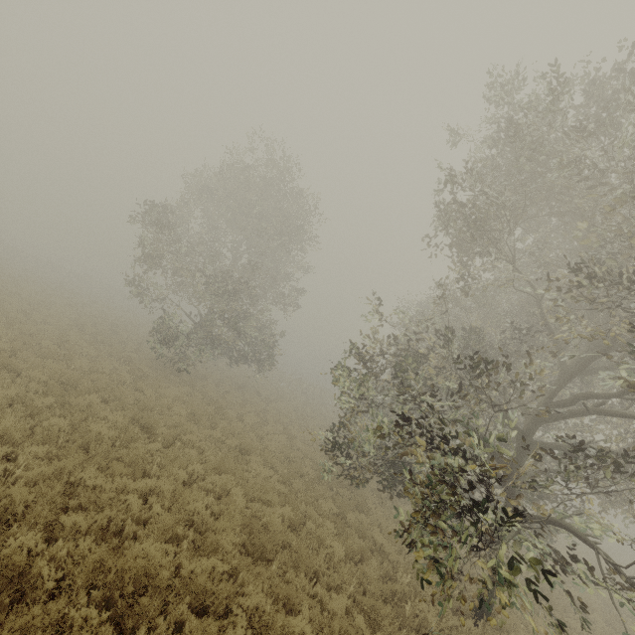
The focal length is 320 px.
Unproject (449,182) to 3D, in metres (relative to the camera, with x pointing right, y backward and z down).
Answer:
(3.95, -9.56, -4.05)

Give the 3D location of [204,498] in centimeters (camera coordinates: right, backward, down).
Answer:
(-292, -815, 465)

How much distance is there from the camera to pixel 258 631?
17.3 ft

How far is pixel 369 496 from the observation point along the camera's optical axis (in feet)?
45.0

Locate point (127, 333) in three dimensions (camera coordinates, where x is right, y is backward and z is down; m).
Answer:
(-14.88, -24.85, 1.25)

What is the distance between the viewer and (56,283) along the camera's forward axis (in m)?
34.1

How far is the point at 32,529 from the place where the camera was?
5.16 metres

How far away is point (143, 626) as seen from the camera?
182 inches

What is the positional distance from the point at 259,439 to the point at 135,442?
6.41m

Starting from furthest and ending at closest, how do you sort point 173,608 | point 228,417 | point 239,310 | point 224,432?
point 239,310
point 228,417
point 224,432
point 173,608

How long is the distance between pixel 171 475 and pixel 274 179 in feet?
64.4

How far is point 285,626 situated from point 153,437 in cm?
720

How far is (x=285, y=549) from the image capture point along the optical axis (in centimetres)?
818

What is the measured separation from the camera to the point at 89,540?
18.0ft

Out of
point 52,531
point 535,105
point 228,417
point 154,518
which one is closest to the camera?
point 52,531

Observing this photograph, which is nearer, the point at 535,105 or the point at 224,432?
the point at 535,105

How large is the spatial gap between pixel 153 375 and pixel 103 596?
13522mm

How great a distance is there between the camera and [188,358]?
1812 centimetres

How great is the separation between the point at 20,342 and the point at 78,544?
10681 millimetres

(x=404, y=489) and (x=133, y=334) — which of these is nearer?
(x=404, y=489)

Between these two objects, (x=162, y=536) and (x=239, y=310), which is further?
(x=239, y=310)
